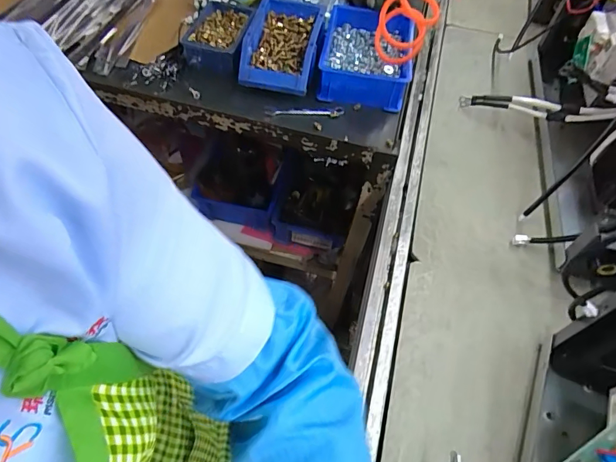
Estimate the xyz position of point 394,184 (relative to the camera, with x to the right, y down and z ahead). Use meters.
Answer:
(0.132, -0.071, 0.651)

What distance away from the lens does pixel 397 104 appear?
0.708 m

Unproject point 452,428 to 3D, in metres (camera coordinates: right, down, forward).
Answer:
(0.154, 0.211, 0.449)

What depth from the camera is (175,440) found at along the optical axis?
0.433m

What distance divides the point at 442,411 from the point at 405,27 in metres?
0.636

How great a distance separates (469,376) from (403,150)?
35.6 centimetres

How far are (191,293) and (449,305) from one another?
396 millimetres

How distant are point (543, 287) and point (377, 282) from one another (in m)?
0.223

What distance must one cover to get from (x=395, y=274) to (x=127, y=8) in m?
0.765

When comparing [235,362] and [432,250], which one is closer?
[235,362]

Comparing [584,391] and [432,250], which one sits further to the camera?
[432,250]

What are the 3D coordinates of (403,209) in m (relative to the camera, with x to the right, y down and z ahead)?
(0.141, -0.031, 0.629)

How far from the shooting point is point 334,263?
3.297 ft

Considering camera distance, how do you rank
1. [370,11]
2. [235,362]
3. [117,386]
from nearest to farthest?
[117,386]
[235,362]
[370,11]

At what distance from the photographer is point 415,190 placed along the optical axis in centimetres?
64.7

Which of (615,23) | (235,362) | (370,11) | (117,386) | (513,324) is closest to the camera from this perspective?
(117,386)

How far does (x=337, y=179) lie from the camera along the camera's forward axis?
110.9cm

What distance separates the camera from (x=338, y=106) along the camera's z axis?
0.708 m

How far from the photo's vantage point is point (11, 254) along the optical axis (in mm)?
158

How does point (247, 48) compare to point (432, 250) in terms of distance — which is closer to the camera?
point (432, 250)

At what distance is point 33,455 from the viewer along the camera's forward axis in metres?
0.185

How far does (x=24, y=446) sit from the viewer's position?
18.3cm

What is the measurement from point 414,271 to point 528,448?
230 millimetres
